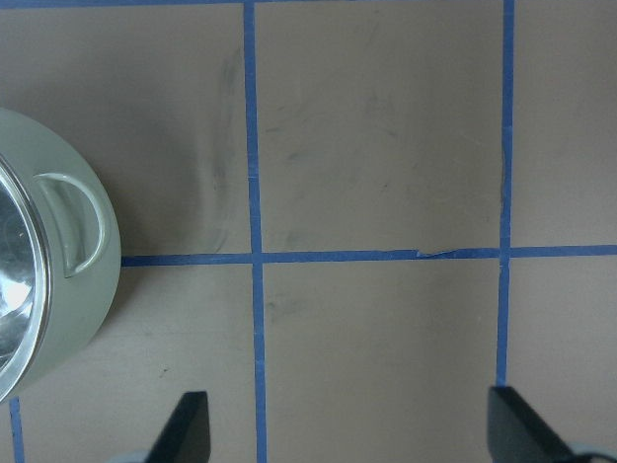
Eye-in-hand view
lens-to-spot at pixel (x=115, y=423) distance (centimeters) = 45.6
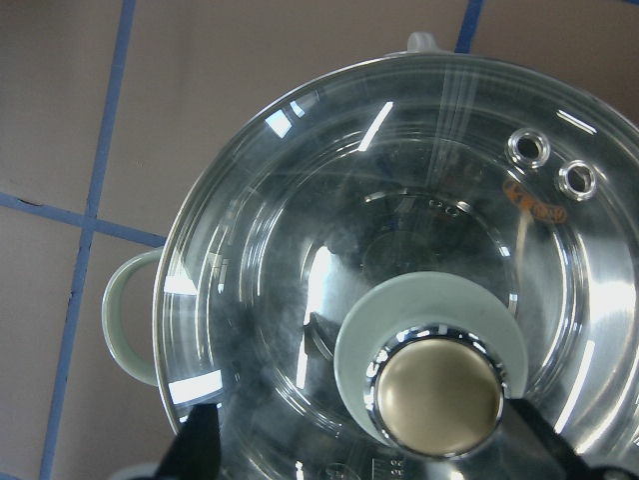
lens-to-spot at pixel (x=123, y=44) distance (centimeters) = 34.4
